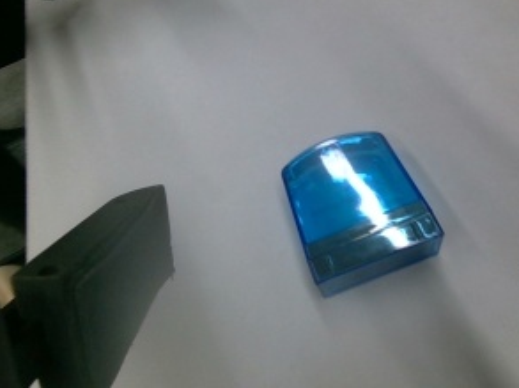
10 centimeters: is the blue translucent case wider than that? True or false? false
